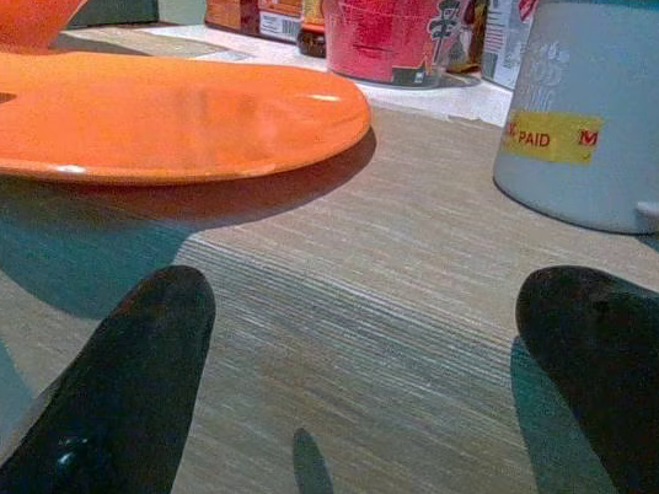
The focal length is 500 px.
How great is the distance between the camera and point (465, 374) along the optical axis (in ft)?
0.412

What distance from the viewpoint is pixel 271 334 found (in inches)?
5.98

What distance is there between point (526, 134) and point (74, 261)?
177 millimetres

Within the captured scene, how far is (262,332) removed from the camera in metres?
0.153

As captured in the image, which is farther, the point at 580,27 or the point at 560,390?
the point at 580,27

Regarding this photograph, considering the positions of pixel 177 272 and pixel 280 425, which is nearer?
pixel 177 272

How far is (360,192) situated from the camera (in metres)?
0.195

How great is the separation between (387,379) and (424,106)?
25.9 centimetres

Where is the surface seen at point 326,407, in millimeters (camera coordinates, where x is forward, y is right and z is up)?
(155, -1, -51)

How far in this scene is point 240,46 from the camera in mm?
534

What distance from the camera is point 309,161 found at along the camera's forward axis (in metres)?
0.177

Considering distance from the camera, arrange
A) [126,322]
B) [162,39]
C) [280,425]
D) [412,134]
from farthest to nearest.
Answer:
[162,39] → [412,134] → [280,425] → [126,322]

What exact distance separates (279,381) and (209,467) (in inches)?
3.21

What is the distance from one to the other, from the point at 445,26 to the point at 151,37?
0.289 m

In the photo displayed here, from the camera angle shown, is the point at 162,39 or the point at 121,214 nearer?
the point at 121,214

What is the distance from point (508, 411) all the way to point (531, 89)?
0.404 feet

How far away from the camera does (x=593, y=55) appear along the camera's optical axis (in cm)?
16.3

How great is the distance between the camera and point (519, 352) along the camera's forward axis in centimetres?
12.0

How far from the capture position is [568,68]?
0.560ft

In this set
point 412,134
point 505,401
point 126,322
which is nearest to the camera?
point 126,322

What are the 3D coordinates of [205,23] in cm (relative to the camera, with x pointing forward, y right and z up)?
(63.6, -15.8, 28.5)

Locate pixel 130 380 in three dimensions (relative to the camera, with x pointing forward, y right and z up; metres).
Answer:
(0.066, -0.027, -0.018)

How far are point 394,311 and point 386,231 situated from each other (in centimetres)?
4.3
